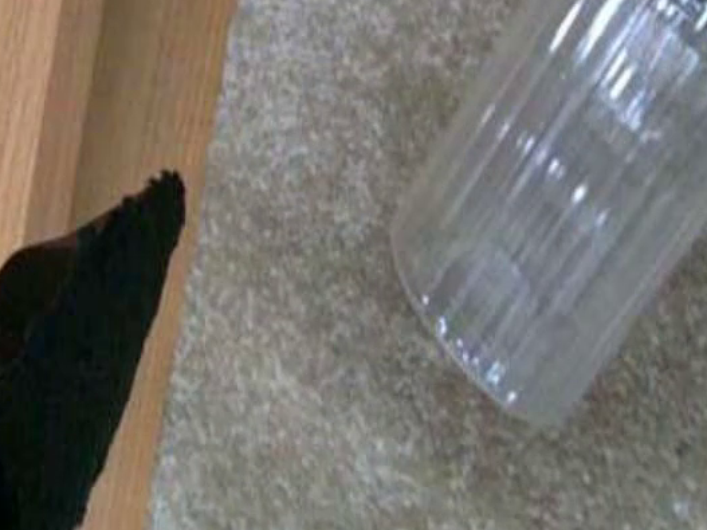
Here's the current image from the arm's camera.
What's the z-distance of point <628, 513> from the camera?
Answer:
Maybe 6.3 in.
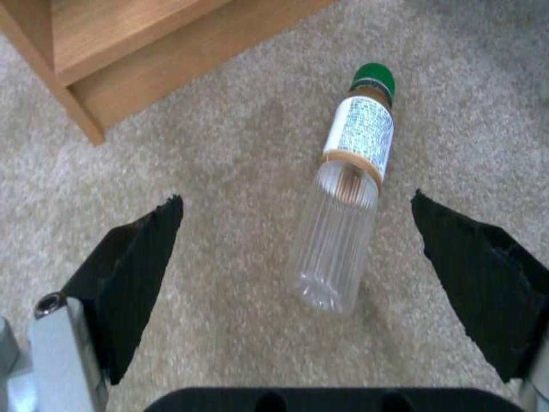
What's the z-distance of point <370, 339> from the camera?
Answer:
Maybe 8.3 in.
